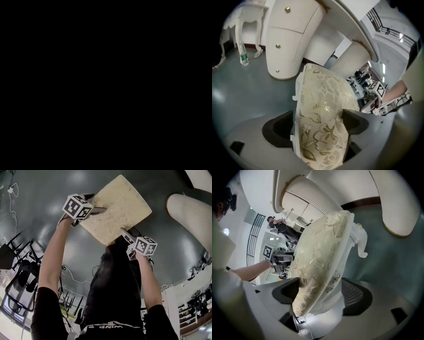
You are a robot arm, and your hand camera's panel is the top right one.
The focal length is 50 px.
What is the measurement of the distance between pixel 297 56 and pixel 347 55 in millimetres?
516

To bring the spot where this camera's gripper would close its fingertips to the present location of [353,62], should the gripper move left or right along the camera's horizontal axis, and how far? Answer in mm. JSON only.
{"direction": "right", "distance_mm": 397}

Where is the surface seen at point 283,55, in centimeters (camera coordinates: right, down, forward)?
(-26.8, -22.9, 30.7)

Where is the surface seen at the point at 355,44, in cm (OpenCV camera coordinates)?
(37.3, -41.1, 35.3)

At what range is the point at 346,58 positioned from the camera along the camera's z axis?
48.0cm

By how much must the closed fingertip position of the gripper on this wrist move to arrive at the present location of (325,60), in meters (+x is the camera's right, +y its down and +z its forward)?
(0.113, -0.493, 0.739)

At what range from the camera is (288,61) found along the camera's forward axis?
0.367 m

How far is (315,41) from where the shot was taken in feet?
2.084

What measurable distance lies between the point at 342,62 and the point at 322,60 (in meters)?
0.411

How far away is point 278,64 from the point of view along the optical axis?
0.346 meters

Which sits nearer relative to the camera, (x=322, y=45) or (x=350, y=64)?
(x=350, y=64)

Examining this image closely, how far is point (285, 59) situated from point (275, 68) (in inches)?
5.54

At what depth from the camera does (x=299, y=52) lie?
1.192 feet

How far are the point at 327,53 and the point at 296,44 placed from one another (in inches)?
24.80

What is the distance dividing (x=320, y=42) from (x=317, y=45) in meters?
0.076

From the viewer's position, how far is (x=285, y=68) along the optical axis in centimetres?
40.3

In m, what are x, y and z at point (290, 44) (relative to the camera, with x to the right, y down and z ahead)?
(-0.198, -0.280, 0.264)

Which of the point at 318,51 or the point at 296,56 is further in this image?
the point at 318,51

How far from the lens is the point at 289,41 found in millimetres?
247

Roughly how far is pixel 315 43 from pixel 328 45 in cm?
21.4

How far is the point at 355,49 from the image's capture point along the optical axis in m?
0.383

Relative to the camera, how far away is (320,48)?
0.730 meters

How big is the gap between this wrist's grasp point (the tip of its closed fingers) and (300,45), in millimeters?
438

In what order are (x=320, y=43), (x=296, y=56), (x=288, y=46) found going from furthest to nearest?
(x=320, y=43)
(x=296, y=56)
(x=288, y=46)

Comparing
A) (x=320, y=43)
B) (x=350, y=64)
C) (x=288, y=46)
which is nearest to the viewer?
(x=288, y=46)
